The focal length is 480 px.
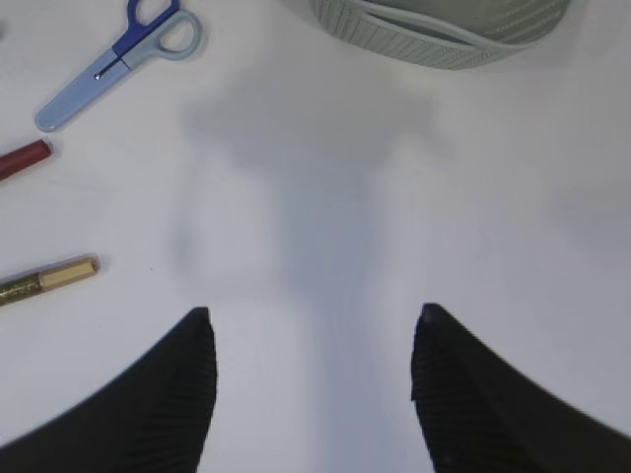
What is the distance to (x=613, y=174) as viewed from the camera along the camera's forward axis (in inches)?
14.20

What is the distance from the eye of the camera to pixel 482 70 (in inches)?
13.79

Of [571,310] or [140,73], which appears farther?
[571,310]

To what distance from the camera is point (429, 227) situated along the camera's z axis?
346 mm

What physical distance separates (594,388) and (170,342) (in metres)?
0.365

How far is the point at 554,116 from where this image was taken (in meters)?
0.356

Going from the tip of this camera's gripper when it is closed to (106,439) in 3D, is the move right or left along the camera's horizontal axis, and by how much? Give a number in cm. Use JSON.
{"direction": "left", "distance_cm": 2.8}

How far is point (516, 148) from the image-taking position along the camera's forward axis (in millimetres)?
353

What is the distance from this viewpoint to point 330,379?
33.8 cm

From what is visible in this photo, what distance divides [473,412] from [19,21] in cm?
35.7

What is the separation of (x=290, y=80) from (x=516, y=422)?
0.295 meters

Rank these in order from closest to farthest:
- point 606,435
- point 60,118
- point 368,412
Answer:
1. point 606,435
2. point 60,118
3. point 368,412

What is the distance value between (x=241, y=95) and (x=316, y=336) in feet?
0.572

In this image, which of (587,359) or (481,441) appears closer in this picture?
(481,441)

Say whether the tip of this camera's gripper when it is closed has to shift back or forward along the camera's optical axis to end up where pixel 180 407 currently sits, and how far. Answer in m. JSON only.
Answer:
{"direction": "back", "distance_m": 0.031}

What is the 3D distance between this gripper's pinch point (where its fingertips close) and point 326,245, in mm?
217

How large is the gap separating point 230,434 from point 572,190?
0.979 ft

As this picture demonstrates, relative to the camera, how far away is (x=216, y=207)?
0.329m

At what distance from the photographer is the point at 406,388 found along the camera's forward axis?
0.344 metres

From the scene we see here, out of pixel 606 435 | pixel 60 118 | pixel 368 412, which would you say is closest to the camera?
pixel 606 435

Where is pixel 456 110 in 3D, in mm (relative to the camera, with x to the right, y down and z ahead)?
(100, -77, 348)

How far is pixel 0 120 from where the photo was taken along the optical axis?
31.3 cm

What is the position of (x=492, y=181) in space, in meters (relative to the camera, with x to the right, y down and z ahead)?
(0.127, -0.026, 0.351)

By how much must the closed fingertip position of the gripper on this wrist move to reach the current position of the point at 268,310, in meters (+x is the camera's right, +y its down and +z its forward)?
(-0.032, 0.038, 0.212)

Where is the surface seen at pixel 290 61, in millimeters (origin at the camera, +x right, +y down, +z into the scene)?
(-19, -108, 334)

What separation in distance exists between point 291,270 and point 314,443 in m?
0.121

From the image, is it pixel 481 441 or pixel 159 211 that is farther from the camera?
pixel 159 211
